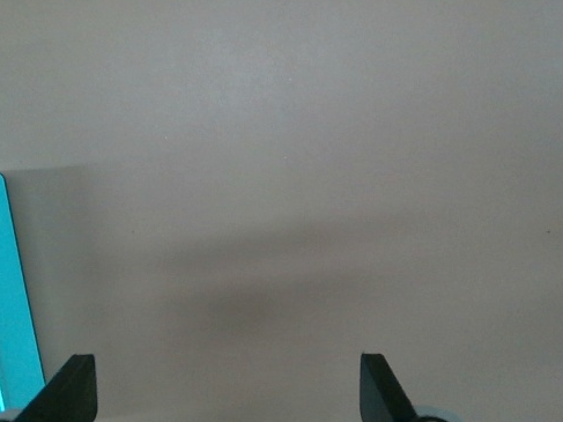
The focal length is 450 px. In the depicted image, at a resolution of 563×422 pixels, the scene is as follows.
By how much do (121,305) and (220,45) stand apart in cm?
34.8

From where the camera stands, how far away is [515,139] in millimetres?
560

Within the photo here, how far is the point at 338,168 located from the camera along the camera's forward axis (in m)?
0.554

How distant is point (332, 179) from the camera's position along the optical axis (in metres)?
0.556

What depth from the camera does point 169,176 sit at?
0.544 meters

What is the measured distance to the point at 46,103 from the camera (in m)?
0.522

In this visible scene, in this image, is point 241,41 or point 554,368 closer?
point 241,41

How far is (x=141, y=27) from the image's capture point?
51.3 centimetres

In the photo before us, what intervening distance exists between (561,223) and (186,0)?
538 mm

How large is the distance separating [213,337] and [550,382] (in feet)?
1.477

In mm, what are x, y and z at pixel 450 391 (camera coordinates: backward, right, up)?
(-613, 223, -238)

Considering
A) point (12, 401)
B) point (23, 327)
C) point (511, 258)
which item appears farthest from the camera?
point (511, 258)

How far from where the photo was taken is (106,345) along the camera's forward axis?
0.577 metres

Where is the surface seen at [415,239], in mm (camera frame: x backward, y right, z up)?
(-575, 168, -36)

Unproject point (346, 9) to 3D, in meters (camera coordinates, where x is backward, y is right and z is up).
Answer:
(-0.523, 0.076, 0.238)

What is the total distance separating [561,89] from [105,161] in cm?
56.2

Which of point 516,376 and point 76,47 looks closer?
point 76,47

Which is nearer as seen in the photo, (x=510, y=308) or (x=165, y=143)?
(x=165, y=143)

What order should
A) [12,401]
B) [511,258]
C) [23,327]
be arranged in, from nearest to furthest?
1. [12,401]
2. [23,327]
3. [511,258]

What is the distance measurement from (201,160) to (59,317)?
0.276 m

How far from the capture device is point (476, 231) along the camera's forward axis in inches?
22.73

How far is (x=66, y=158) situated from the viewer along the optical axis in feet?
1.752

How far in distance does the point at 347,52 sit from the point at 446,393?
461 millimetres
